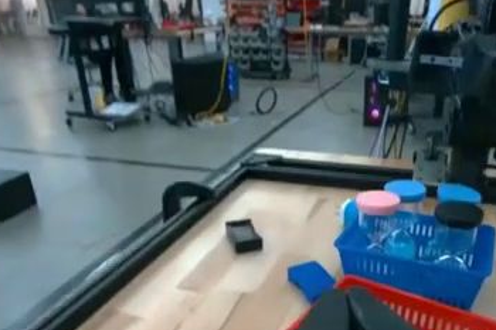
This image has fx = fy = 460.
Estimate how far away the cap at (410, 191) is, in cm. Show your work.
Actual span ≈ 4.2 cm
Edge pixels: (386, 191), (425, 191)
Apparent span = 425 - 386 = 39 px
Distance from the camera = focal length · actual span / apparent span = 460 · 4.2 / 39 = 49.5 cm
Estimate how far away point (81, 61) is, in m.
4.144
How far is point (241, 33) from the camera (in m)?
5.302
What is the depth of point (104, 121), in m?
4.395
